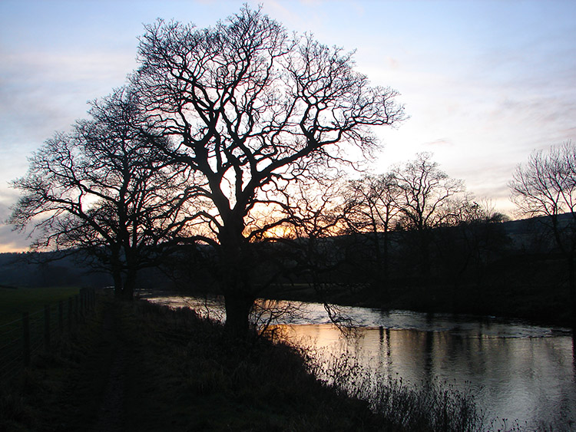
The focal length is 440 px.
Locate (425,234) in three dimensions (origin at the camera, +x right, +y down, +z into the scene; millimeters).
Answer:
(14024, 1875, 45094)

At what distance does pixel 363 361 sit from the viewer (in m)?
16.8

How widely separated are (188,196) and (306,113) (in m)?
5.14

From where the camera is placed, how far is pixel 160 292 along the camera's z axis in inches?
2473

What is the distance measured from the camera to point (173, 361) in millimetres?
10805

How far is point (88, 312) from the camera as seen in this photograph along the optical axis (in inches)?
877

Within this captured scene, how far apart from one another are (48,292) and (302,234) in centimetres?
4280

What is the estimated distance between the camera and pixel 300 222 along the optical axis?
1412 cm

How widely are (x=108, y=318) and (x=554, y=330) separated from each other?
23.9 m

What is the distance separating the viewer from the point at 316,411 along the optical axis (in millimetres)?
7961

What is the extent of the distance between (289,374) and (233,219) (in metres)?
5.56

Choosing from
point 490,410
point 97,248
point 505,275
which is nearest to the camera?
point 490,410

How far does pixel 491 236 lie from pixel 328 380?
35703 millimetres

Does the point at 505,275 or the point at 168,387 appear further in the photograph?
the point at 505,275

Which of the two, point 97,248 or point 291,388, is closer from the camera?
point 291,388

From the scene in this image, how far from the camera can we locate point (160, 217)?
46.3 ft

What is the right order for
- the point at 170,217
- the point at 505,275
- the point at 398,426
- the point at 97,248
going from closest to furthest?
the point at 398,426 → the point at 170,217 → the point at 97,248 → the point at 505,275

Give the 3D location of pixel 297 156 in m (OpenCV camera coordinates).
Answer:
(0.33, -2.07, 15.33)

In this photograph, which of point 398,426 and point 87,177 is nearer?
point 398,426

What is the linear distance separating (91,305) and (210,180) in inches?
586

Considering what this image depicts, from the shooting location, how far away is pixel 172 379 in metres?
9.14

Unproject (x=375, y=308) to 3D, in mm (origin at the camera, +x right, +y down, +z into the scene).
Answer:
(7983, 8510, 40594)

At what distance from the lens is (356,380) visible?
1369 centimetres
